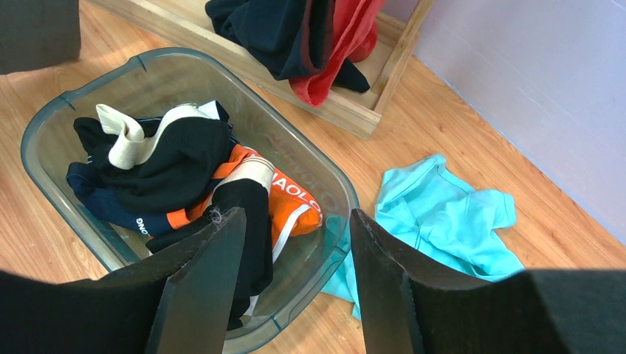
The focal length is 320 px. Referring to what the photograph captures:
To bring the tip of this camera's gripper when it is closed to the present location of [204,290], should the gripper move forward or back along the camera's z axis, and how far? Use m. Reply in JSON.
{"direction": "back", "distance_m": 0.057}

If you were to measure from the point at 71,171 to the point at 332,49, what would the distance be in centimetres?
32.4

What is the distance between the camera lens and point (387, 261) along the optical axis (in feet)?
0.277

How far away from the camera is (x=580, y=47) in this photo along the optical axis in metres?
0.421

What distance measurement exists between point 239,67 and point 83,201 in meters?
0.289

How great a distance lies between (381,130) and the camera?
0.530m

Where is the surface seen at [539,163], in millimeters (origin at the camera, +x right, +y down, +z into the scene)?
(398, -20, 547)

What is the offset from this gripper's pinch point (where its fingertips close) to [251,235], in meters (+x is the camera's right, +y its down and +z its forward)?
(-0.053, 0.041, 0.170)

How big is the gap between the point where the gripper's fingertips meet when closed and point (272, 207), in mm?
233

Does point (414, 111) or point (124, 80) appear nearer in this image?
point (124, 80)

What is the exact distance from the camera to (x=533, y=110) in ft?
1.668

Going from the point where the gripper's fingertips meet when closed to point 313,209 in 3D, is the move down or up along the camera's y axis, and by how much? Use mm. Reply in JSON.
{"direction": "down", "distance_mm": 24}

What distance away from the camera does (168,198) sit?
12.77 inches

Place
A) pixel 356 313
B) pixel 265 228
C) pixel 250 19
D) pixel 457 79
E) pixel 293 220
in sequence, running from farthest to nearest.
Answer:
pixel 457 79 → pixel 250 19 → pixel 356 313 → pixel 293 220 → pixel 265 228

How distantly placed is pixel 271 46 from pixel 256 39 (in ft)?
0.115

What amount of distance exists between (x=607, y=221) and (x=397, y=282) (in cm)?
64.5

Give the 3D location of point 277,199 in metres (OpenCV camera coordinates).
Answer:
(-0.039, 0.030, 0.390)

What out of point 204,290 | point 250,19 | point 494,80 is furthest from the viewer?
point 494,80

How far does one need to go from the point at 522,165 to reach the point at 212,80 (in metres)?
0.528

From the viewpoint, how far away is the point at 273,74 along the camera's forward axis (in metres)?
0.439

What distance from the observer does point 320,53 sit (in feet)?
1.108

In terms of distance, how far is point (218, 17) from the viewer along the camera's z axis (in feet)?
1.711

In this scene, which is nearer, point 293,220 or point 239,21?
point 293,220

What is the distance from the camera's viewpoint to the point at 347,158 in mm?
495

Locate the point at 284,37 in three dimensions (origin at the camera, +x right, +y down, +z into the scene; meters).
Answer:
(-0.030, -0.162, 0.375)

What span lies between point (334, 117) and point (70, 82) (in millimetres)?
401
